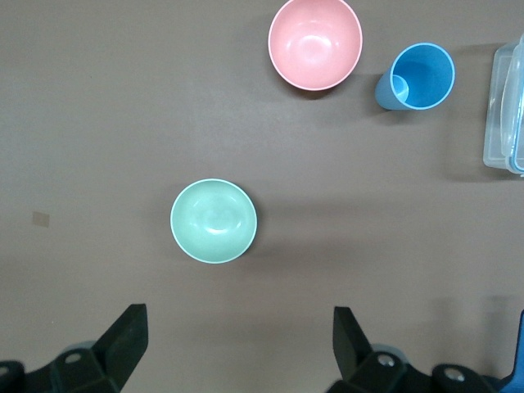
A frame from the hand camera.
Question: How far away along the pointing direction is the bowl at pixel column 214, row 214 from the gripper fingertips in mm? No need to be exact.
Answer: 377

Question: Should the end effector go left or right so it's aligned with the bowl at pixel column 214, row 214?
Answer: left

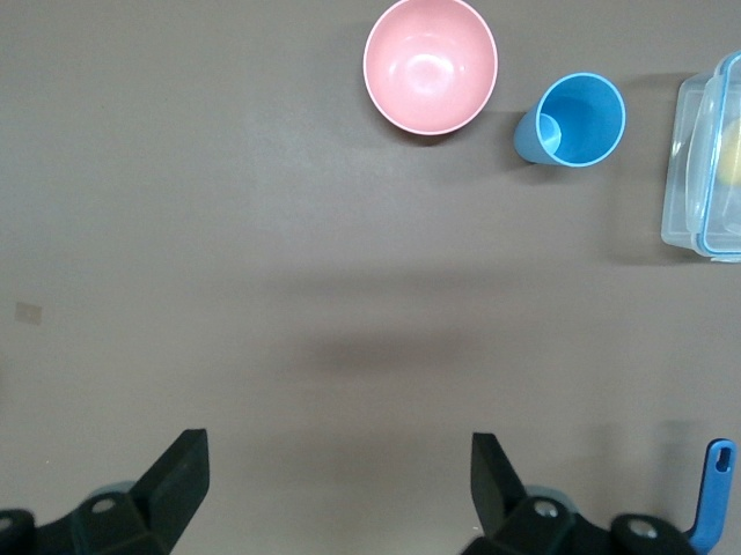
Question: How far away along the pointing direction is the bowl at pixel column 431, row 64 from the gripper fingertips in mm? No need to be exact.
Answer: 348

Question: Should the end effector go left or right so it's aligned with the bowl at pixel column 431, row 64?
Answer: right

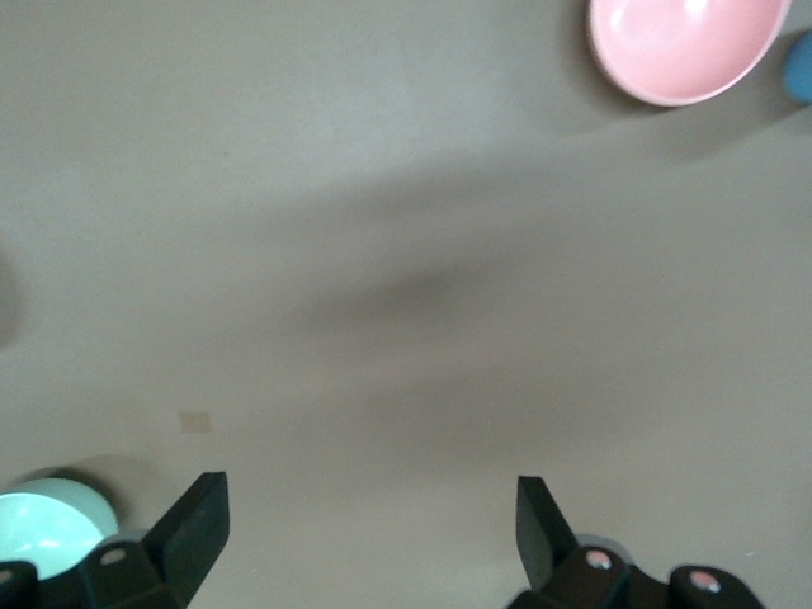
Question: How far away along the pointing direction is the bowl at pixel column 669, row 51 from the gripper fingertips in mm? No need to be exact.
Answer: 241

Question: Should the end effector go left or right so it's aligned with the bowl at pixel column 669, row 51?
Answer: right

